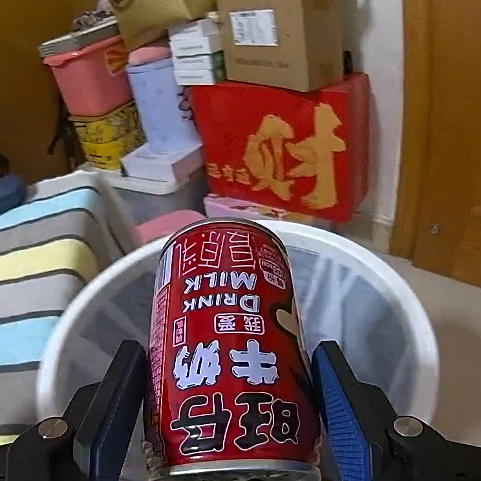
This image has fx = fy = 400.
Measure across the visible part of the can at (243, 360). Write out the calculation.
Actual size ≈ 4.1 cm
Edge pixels: (151, 362), (306, 359)
Size in pixels = √((306 - 151)² + (362 - 359)²) = 155 px
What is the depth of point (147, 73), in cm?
89.7
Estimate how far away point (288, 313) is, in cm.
11.0
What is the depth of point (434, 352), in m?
0.189
